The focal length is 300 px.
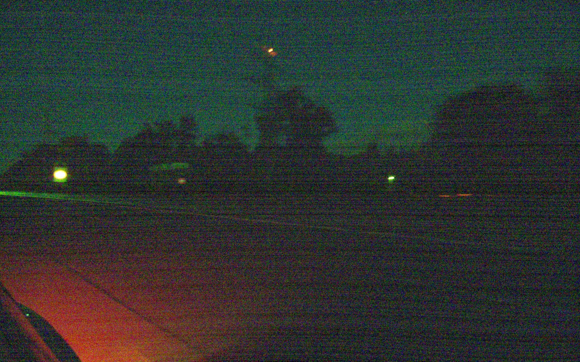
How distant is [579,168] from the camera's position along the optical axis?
38419 mm

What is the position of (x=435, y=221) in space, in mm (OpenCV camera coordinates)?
(4311, 1169, 8676)

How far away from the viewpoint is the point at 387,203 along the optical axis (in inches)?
381

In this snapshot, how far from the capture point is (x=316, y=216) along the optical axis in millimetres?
11370

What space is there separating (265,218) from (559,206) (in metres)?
9.22

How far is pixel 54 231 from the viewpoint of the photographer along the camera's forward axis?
998 centimetres

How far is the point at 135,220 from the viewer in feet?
42.7

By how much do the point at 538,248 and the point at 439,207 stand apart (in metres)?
2.62

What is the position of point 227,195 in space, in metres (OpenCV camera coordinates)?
(-2.94, 0.75, 15.37)

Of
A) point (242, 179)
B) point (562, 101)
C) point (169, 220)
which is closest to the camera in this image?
point (169, 220)

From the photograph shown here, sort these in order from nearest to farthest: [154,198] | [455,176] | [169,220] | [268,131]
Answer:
[169,220]
[154,198]
[455,176]
[268,131]

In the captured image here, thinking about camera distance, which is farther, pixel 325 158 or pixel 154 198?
pixel 325 158

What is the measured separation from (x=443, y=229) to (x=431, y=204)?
766 millimetres

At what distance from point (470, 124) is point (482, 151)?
609cm

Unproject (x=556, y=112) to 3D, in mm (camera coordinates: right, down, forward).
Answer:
(34918, -8463, 38851)

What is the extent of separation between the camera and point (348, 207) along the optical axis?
10.6 meters

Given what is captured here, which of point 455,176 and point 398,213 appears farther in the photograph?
point 455,176

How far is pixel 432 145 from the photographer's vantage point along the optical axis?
56766mm

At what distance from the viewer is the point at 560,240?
6819 millimetres

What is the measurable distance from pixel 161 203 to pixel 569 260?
63.9 feet

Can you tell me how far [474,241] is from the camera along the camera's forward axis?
7.36 m

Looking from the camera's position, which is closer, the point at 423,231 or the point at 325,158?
the point at 423,231

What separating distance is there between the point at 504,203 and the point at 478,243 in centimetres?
185
